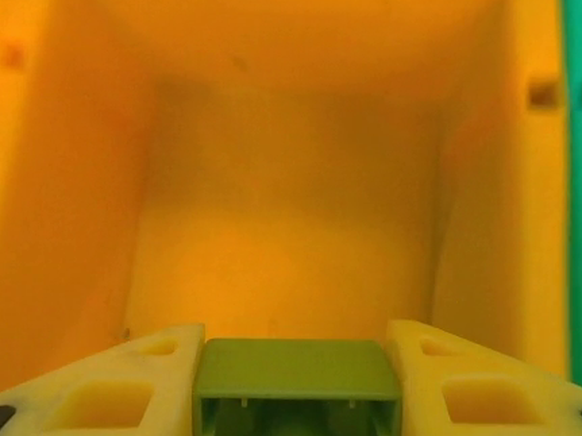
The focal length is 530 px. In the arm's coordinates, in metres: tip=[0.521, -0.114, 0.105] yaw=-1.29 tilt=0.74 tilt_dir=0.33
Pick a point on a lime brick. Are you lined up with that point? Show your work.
Lime brick: pixel (299, 369)
Going straight down, the gripper lands at: (294, 355)
Gap right in the picture ~ 0.002 m
Gap up in the picture ~ -0.002 m
Picture right, in the arm's axes = (cos(yaw), sin(yaw)) = (cos(-1.29), sin(-1.29)) = (0.277, -0.961)
Picture up, in the arm's axes = (-sin(yaw), cos(yaw)) = (0.961, 0.277)
Move = gap right * picture right + gap up * picture up = 0.002 * (0.277, -0.961) + (-0.002) * (0.961, 0.277) = (-0.001, -0.002) m
Target = tip + move = (0.521, -0.114) + (-0.001, -0.002) = (0.520, -0.116) m
Length of the move = sqrt((-0.001)**2 + (-0.002)**2) = 0.002 m
Lined up (within 0.02 m)? 0.002 < 0.02, so yes
